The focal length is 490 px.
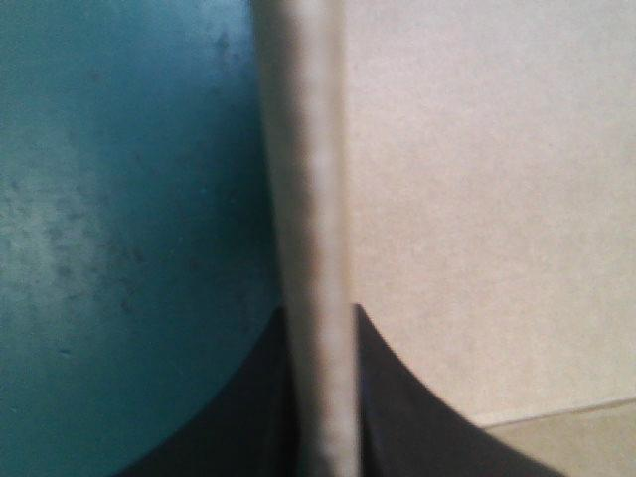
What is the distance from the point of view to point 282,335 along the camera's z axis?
9.9 cm

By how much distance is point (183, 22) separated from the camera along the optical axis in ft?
0.491

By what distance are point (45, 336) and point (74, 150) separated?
66 mm

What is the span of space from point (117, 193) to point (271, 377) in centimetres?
10.1

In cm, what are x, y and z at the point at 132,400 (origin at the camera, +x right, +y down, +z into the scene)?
(-6.6, 6.8, 18.1)

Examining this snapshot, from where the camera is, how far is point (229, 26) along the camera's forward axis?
0.498 ft

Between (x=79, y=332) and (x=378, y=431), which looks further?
(x=79, y=332)

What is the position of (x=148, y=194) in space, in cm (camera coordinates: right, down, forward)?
(-5.4, -0.7, 16.2)

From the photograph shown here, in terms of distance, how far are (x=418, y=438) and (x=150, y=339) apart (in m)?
0.132

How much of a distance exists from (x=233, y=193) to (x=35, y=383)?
0.321 ft

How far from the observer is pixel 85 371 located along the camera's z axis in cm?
17.6

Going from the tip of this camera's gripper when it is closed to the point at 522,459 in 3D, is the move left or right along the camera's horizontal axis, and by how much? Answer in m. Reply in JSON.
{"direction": "right", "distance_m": 0.023}

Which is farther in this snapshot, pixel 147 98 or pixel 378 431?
pixel 147 98

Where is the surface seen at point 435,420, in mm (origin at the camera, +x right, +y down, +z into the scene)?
(17, 29, 70)

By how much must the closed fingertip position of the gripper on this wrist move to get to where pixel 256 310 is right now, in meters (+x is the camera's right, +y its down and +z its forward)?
(-0.022, 0.003, 0.058)

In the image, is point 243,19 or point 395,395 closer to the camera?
point 395,395

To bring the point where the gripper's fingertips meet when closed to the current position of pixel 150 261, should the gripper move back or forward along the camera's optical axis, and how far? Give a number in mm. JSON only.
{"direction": "forward", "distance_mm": 48}

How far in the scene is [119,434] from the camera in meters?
0.184

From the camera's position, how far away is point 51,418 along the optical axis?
17.9 cm

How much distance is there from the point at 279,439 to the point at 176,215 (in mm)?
109

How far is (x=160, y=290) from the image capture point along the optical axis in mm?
171

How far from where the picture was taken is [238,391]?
81 millimetres

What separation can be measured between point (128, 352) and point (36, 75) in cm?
9.7

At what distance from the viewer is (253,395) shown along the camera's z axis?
3.13 inches

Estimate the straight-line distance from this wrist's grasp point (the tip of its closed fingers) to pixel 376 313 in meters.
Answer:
0.051
